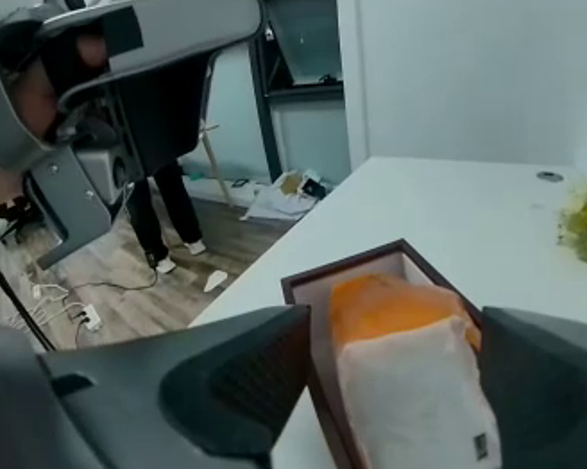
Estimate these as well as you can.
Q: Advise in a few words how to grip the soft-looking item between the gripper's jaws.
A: Gently, without squeezing hard.
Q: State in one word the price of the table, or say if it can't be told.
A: Unknown
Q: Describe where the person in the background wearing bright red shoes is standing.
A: The person standing on the wood-look floor at the left is wearing white shoes, not bright red ones.
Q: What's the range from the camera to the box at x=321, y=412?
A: 15.6 cm.
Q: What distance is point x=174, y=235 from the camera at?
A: 211.3 cm.
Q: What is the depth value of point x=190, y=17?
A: 9.6 cm.
